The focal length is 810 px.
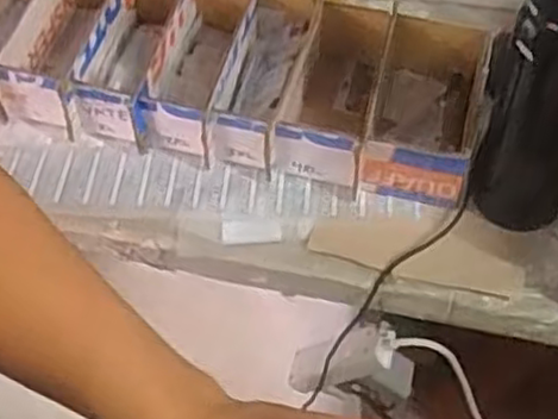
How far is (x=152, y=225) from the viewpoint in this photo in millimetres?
707

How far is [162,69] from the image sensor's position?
0.739 meters

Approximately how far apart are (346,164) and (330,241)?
68 mm

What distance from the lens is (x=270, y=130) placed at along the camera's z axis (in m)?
0.681

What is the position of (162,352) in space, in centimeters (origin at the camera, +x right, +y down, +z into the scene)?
(-6.4, 7.9, 45.4)

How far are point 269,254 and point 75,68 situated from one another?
0.238 m

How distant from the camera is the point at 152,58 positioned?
730mm

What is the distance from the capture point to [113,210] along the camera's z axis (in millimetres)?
725

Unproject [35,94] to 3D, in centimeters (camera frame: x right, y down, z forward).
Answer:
(-21.9, -10.4, 74.4)

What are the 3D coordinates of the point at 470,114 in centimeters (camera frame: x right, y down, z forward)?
(16.6, -8.2, 69.3)

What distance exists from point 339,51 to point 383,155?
0.639 feet

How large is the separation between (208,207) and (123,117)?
0.111 meters

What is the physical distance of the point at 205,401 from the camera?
0.451m

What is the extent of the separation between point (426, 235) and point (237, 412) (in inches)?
11.66

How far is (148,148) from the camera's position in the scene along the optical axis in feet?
2.419

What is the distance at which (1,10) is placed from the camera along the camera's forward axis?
33.60 inches

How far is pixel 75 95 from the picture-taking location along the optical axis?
0.723 m
